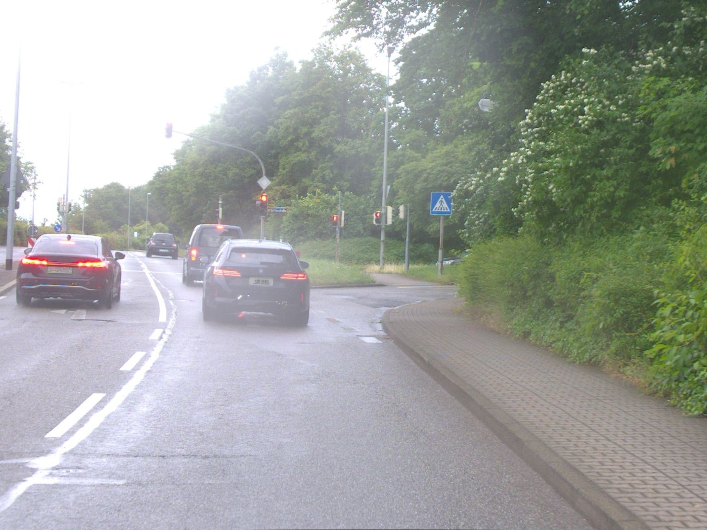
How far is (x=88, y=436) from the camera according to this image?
11.5 m

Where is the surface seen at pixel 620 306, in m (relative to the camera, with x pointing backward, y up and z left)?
(-16.25, -0.44, -2.87)

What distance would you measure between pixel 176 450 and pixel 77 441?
82 centimetres

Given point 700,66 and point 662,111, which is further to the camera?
point 700,66

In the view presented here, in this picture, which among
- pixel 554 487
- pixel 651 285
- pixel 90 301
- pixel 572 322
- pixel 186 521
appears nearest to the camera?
pixel 186 521

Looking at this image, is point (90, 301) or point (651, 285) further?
point (90, 301)

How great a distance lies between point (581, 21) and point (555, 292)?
6.13m

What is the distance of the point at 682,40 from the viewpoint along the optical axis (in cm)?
2584

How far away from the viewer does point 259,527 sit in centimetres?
818

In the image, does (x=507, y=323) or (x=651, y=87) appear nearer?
(x=651, y=87)

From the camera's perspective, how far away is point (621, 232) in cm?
2066

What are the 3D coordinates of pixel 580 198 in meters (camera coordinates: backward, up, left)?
(-20.88, 0.91, -3.14)

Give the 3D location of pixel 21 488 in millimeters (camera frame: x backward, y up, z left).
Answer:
(-9216, -1351, 2014)

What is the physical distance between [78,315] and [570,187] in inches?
429

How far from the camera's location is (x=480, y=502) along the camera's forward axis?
29.7ft

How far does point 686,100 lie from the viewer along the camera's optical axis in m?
20.0

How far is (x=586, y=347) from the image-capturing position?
59.3ft

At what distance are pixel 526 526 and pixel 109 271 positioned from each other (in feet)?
69.8

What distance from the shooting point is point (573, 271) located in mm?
19897

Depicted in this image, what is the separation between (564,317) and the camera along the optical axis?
2123 cm

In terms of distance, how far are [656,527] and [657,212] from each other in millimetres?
13374

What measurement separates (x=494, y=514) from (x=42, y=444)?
386cm

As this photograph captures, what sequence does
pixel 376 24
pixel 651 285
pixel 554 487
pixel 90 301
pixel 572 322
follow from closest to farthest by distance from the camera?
pixel 554 487 → pixel 651 285 → pixel 572 322 → pixel 376 24 → pixel 90 301
